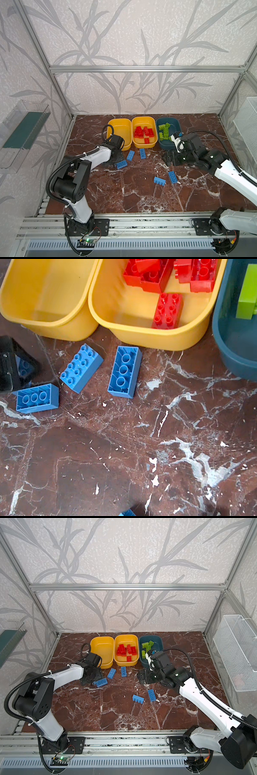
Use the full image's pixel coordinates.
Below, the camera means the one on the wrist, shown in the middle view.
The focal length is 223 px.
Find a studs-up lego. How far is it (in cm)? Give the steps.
Location: (81, 367)
Edge pixels: (68, 386), (94, 350)
Span in pixels = sqrt((94 - 68)**2 + (386 - 350)**2) = 44 px
Actual span ~ 6.2 cm
Distance from the camera = focal length * actual span / span in pixels = 223 * 6.2 / 44 = 31.4 cm
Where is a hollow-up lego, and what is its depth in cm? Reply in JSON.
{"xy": [36, 397], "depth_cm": 34.8}
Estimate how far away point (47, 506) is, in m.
0.326
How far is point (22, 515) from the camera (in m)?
0.335
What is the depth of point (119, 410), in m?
0.321
